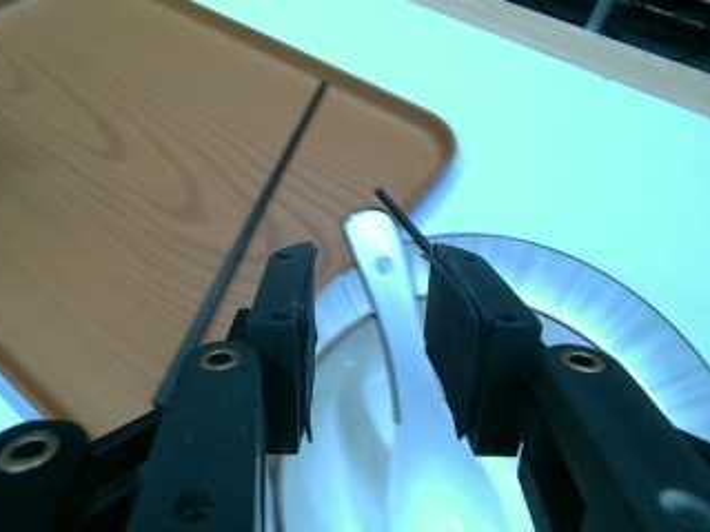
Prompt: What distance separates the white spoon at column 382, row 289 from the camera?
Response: 6.0 inches

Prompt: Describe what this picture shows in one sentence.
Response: Two black gripper jaws reach over a white spoon and a pale round dish with a ridged rim, next to a brown wood-grain tray with a dark thin stick on it, all on a pale surface.

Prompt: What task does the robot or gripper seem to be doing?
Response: It seems to be handling tableware, with its jaws open around a spoon.

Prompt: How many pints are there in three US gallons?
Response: 24 pints

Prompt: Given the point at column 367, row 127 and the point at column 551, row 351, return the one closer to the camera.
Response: The point at column 551, row 351

